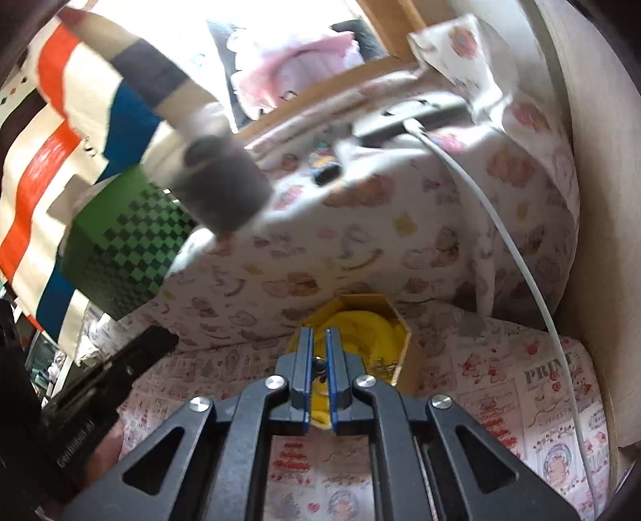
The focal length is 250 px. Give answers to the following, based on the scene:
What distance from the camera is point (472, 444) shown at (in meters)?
0.046

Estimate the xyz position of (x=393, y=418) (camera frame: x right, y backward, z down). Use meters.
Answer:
(0.021, -0.059, 0.042)

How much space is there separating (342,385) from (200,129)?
18.9cm

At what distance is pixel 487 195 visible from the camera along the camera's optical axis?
13.2 centimetres

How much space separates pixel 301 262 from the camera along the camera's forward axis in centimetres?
19.6

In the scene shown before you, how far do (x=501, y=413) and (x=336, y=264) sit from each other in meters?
0.184

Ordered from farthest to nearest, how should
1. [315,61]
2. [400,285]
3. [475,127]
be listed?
[315,61] > [400,285] > [475,127]

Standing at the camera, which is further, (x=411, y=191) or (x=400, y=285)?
(x=400, y=285)

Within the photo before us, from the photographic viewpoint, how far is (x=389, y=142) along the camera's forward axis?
0.152 metres

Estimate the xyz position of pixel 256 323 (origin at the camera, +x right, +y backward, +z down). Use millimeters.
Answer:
(-73, -276, 62)

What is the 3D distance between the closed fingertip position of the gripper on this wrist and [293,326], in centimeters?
15.0

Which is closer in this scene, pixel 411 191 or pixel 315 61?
pixel 411 191

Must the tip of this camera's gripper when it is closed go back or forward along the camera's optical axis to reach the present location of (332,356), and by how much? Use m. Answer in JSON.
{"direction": "back", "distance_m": 0.034}

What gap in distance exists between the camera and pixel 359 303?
22.3 cm

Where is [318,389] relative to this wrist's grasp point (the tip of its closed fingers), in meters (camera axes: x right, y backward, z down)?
(-0.001, -0.050, 0.058)

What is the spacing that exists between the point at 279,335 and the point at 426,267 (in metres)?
0.191

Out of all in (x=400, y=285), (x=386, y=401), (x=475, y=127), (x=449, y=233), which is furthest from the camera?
(x=400, y=285)

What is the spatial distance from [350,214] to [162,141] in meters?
0.154

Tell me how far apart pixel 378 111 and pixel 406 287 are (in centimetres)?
16.3

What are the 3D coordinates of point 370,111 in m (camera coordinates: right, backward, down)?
(0.049, -0.196, -0.152)

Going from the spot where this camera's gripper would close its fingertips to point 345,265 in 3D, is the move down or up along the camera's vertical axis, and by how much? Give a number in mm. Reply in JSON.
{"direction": "up", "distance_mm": 40}

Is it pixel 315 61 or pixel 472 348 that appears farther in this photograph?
pixel 315 61

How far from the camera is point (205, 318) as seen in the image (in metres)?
0.281

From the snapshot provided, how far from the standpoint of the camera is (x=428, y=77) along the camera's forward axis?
0.546 feet

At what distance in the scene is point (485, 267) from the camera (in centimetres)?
15.6

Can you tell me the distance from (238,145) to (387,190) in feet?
0.427

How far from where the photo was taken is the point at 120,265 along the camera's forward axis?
0.191 meters
